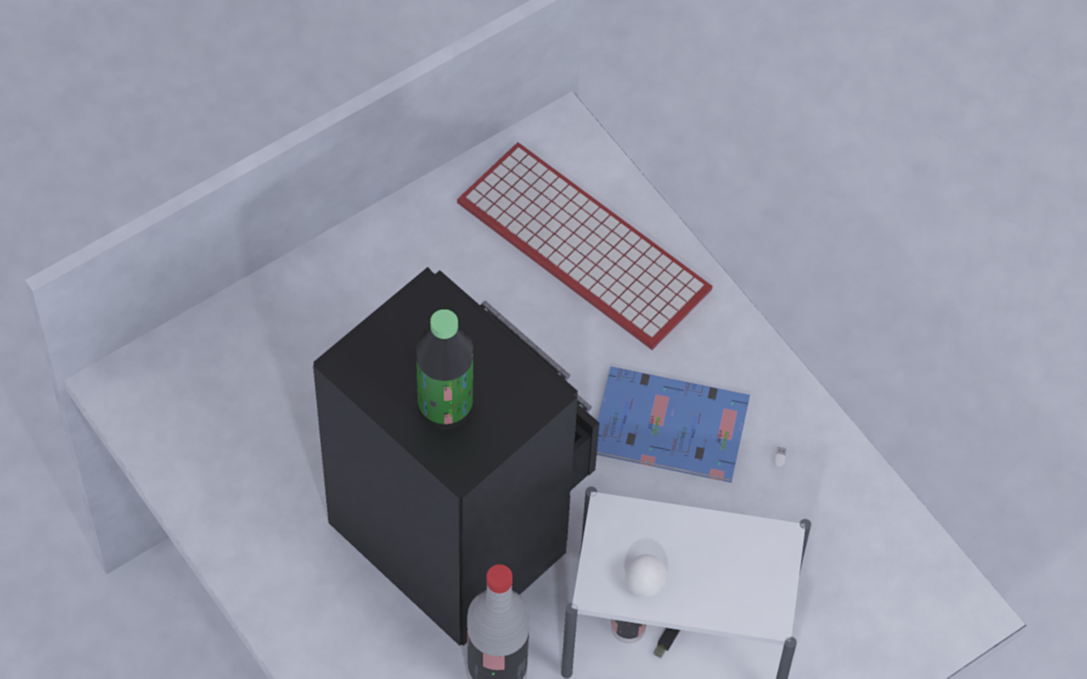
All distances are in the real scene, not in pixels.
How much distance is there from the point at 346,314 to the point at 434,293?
495mm

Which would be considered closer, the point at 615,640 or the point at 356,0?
the point at 615,640

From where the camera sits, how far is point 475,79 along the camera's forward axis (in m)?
3.870

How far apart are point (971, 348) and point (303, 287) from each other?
48.38 inches

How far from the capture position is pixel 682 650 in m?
3.621

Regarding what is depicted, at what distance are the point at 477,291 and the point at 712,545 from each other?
59.8 cm

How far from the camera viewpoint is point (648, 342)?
3.846 m

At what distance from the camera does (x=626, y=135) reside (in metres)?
4.758

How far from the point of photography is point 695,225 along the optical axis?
467.2cm

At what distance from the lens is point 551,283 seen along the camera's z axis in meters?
3.905

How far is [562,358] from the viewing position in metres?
3.846

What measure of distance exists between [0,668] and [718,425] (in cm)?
121.3

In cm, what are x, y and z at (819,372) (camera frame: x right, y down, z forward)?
(44.5, 5.3, 453.9)

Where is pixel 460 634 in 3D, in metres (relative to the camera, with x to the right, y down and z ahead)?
(-0.106, 0.377, 3.602)

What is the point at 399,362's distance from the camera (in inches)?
131.86

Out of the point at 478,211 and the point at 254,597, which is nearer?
the point at 254,597

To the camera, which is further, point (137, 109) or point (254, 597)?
point (137, 109)
